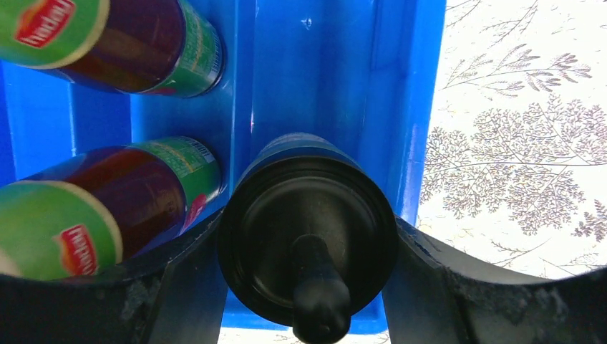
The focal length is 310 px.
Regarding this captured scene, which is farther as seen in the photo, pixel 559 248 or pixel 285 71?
pixel 559 248

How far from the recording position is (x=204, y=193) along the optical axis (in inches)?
6.74

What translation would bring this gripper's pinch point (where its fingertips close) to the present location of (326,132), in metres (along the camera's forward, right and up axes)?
(0.067, 0.015, 0.048)

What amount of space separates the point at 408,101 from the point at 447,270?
0.087 meters

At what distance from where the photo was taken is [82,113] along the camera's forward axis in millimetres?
209

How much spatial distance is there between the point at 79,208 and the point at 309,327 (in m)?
0.070

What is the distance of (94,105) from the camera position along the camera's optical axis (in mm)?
209

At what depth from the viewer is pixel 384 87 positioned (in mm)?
172

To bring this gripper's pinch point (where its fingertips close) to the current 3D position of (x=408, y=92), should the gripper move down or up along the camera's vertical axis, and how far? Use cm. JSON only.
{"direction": "up", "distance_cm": 5.5}

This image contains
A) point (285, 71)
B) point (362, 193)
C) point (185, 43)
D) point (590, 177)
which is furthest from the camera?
point (590, 177)

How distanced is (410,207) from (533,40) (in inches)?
6.64

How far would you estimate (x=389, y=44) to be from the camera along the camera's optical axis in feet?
0.550

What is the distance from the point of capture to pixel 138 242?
0.104m

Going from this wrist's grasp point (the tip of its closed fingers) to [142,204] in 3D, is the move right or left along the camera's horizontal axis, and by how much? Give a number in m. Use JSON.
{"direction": "left", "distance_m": 0.057}

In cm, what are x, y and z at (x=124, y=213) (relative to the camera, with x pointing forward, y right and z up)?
(9.9, -5.9, -1.2)

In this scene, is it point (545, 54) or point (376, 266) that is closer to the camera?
point (376, 266)

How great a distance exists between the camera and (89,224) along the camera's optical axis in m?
0.086

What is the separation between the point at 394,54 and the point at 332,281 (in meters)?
0.126

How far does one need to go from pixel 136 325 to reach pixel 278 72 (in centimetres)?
17.8

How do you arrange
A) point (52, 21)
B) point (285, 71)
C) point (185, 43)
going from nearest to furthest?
1. point (52, 21)
2. point (185, 43)
3. point (285, 71)

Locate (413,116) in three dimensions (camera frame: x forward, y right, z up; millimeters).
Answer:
(139, 48, 26)

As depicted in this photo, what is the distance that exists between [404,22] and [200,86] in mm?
113

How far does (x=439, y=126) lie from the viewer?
223mm

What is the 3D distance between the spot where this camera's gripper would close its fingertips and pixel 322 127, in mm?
85

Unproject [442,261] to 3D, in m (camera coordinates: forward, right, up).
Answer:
(0.080, 0.035, -0.022)

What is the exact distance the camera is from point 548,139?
0.745ft

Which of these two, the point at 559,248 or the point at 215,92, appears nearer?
the point at 215,92
